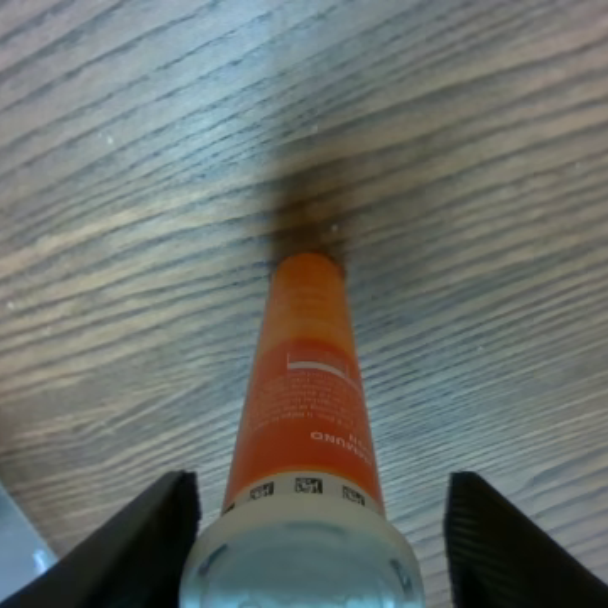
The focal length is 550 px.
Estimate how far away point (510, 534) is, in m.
0.069
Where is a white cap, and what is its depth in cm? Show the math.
Pixel: (301, 549)
Edge pixels: (191, 551), (411, 551)
Apparent span = 411 - 191 = 220 px
Actual span: about 3.0 cm
Depth = focal length * actual span / apparent span = 550 * 3.0 / 220 = 7.5 cm
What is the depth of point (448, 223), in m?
0.195
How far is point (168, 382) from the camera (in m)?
0.217
